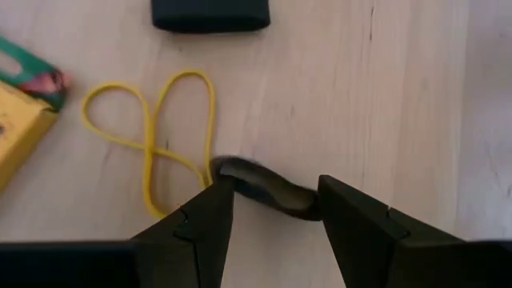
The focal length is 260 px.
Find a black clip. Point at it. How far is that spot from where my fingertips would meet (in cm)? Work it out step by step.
Where the fingertips would meet: at (280, 186), depth ≈ 10.9 cm
Black clip: at (268, 186), depth ≈ 11.6 cm
Ahead = object depth − fingertip depth = 11.6 − 10.9 = 0.7 cm
Right of the fingertips ≈ -0.5 cm
Down from the fingertips ≈ 0.1 cm
Total distance = √(ahead² + right² + down²) = √(0.7² + (-0.5)² + 0.1²) = 0.9 cm
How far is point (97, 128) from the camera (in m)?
0.115
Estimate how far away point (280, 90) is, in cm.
13.9
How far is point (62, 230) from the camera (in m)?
0.108
